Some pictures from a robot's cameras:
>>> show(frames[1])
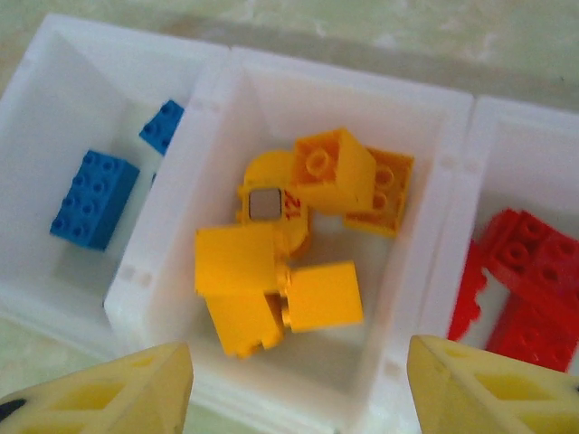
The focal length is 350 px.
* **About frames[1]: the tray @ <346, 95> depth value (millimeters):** 172
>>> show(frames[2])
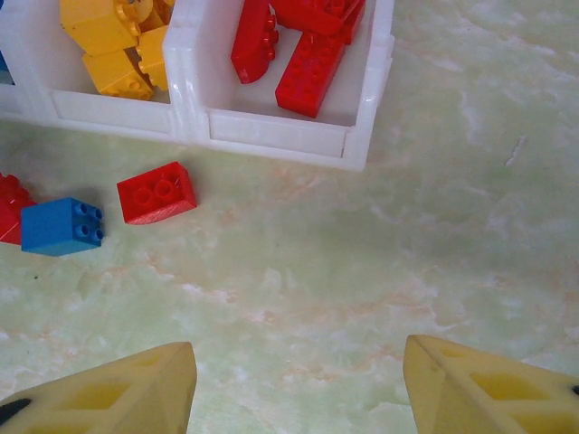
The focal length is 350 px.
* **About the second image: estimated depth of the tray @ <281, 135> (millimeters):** 229
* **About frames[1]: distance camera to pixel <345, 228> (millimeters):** 225
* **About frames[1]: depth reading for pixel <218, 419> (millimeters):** 213
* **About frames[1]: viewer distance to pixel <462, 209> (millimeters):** 145
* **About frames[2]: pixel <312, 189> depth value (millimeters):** 260
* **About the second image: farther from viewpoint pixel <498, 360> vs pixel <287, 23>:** pixel <287, 23>
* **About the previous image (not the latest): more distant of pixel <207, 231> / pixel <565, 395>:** pixel <207, 231>
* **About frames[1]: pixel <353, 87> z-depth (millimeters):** 165
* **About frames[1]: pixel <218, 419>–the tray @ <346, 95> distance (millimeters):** 201
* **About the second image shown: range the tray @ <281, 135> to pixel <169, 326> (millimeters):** 154
